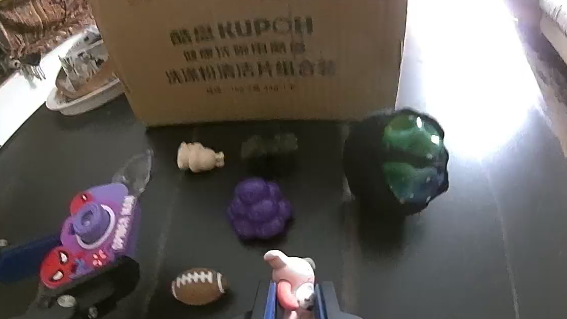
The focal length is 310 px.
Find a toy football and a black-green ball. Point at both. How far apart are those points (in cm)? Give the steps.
Toy football: at (200, 286), depth ≈ 15.7 cm
Black-green ball: at (400, 160), depth ≈ 15.2 cm
Offset in the image plane ≈ 12.4 cm
Depth offset = 15.7 - 15.2 = 0.5 cm
Straight-line distance = √(offset in the image plane² + depth offset²) = √(12.4² + 0.5²) = 12.4 cm
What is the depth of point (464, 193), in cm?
19.8
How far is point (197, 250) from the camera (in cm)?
19.1
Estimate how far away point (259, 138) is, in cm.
21.8
